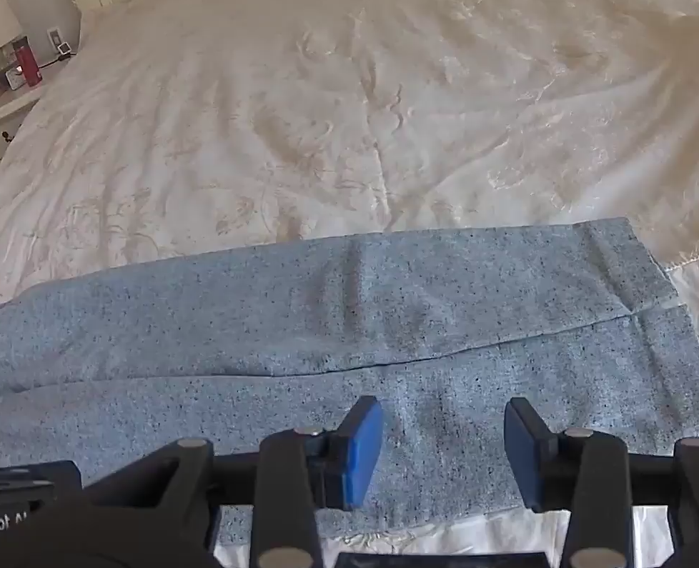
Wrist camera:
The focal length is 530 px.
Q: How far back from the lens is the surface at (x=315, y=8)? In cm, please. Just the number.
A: 118.8
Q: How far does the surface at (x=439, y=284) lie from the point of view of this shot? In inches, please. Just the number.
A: 20.5
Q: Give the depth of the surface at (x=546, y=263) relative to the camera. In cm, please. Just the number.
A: 51.2
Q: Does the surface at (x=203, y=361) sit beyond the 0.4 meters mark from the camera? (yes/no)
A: Yes
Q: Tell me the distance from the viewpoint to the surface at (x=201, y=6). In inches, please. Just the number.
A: 54.2
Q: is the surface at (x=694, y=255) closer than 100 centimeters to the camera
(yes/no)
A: Yes
